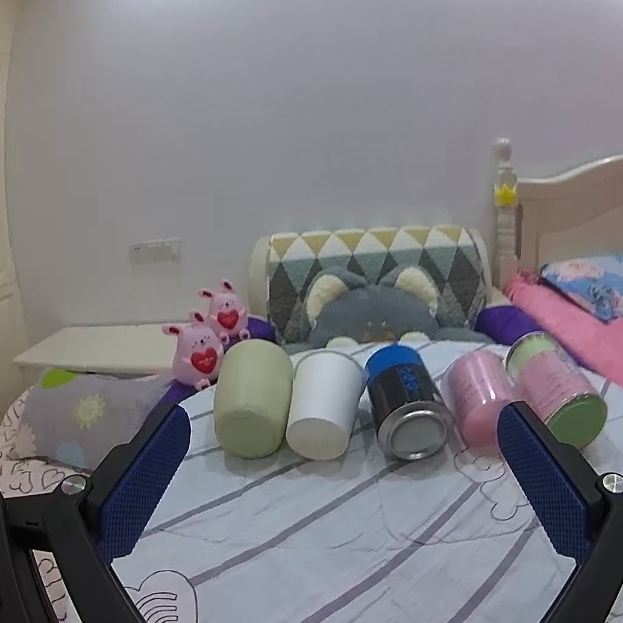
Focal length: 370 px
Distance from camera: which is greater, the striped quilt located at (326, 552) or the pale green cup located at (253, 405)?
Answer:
the pale green cup
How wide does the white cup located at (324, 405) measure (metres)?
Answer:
approximately 0.056 metres
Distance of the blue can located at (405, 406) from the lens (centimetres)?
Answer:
approximately 27.6 centimetres
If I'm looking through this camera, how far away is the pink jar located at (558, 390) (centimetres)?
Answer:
approximately 26.1 centimetres
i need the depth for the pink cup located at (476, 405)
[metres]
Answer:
approximately 0.281 metres
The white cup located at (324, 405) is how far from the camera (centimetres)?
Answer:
approximately 29.4 centimetres
